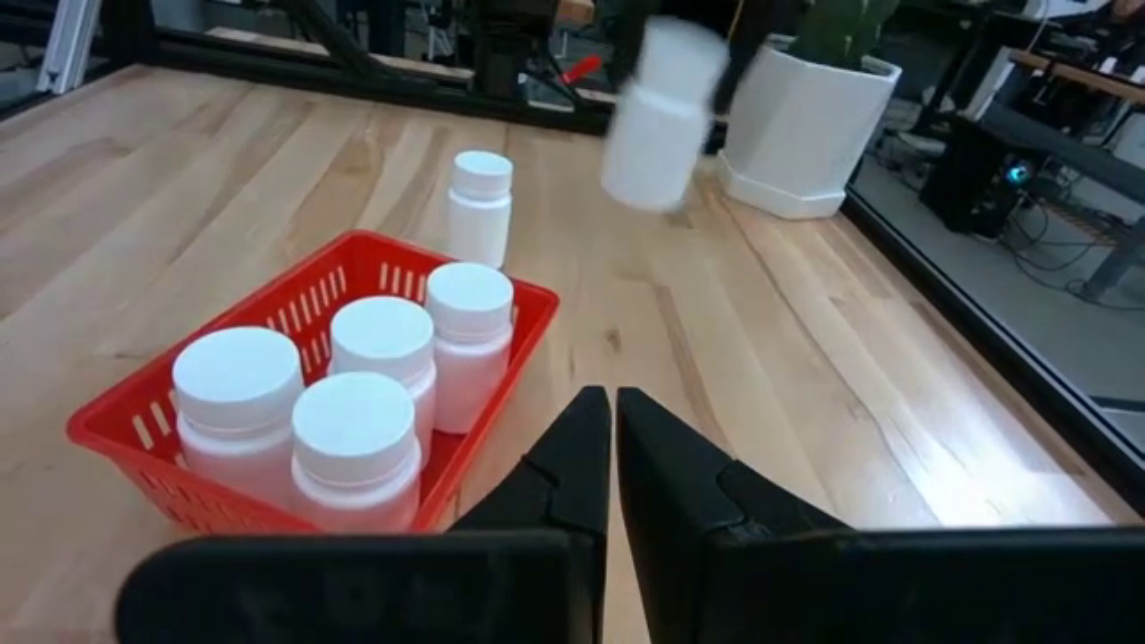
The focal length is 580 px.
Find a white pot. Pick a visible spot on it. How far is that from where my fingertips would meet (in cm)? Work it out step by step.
Where the fingertips would meet: at (628, 416), depth ≈ 10.9 cm
White pot: at (809, 106), depth ≈ 49.6 cm
Ahead = object depth - fingertip depth = 49.6 - 10.9 = 38.7 cm
Right of the fingertips ≈ 19.3 cm
Down from the fingertips ≈ -19.9 cm
Straight-line distance = √(ahead² + right² + down²) = √(38.7² + 19.3² + (-19.9)²) = 47.6 cm
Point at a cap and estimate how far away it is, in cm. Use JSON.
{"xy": [237, 372], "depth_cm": 18.2}
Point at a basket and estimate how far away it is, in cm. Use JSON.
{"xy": [367, 265], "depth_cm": 29.2}
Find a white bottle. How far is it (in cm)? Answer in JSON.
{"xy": [467, 288], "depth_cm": 24.0}
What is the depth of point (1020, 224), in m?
3.096
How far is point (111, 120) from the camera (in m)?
0.469
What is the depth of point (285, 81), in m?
0.602
